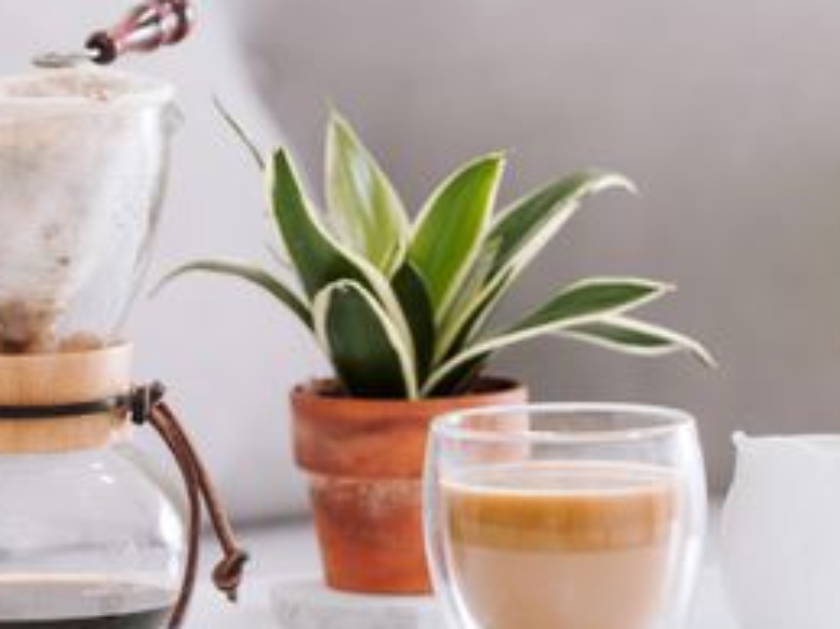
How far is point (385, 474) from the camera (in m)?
1.600
